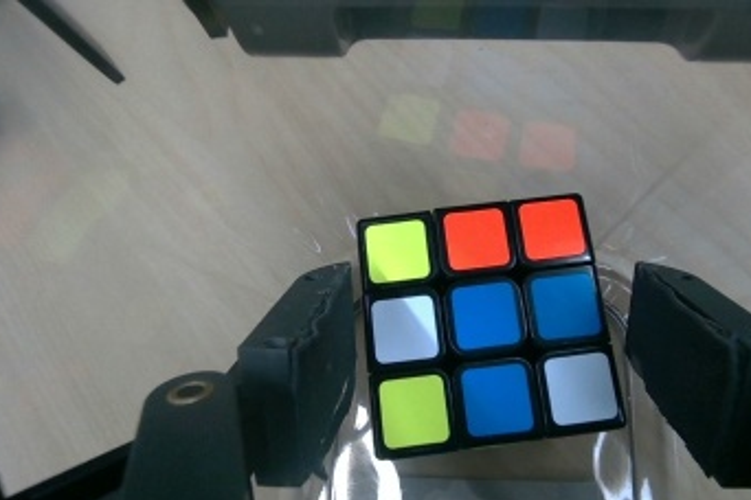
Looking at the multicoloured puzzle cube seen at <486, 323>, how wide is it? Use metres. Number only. 0.046
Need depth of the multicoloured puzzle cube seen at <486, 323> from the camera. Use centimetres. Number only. 10.8
